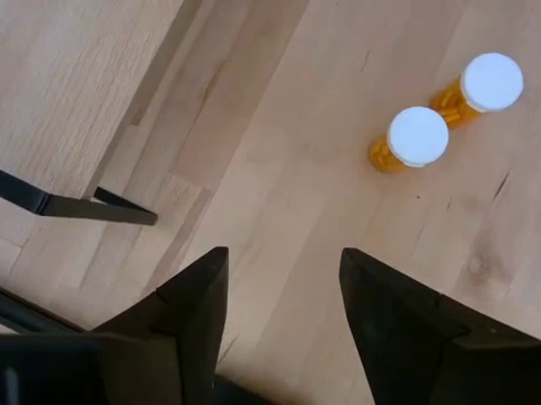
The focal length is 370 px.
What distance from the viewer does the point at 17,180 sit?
0.527 ft

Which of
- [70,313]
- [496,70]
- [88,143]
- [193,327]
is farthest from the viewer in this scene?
[70,313]

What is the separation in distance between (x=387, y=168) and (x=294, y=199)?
0.085 m

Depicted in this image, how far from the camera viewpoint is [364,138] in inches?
13.39

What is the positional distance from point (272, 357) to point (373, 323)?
0.259 metres

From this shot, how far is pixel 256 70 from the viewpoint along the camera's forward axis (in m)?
0.341

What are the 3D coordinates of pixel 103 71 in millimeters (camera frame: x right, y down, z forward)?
(-88, -69, 187)

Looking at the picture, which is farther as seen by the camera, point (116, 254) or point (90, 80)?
point (116, 254)

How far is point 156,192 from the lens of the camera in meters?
0.325

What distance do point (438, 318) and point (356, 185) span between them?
277mm

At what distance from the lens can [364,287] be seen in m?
0.087

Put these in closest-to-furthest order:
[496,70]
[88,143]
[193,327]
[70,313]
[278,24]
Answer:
[193,327] < [88,143] < [496,70] < [70,313] < [278,24]

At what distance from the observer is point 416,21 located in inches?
13.89

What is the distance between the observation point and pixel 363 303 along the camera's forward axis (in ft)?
0.287

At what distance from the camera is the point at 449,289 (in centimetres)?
33.2

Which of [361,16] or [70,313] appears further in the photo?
[361,16]

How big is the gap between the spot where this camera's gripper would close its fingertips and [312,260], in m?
0.222

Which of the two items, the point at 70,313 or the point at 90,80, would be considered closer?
the point at 90,80

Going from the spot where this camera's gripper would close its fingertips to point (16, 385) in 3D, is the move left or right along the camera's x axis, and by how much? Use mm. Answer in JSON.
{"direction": "left", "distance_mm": 29}

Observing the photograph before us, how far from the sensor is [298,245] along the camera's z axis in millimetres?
328

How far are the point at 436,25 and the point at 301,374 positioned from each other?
345mm

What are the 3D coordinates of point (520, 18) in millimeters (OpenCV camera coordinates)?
(236, -175, 358)

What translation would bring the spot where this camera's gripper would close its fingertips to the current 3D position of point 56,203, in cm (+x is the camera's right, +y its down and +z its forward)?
(-10.5, -2.0, 5.6)

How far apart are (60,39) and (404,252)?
303mm

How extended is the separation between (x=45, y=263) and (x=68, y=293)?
0.110 feet

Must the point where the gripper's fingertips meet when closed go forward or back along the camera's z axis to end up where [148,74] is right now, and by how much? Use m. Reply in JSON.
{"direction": "forward", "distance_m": 0.083}

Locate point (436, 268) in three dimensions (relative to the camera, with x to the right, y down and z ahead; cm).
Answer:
(14.8, 5.9, 33.3)
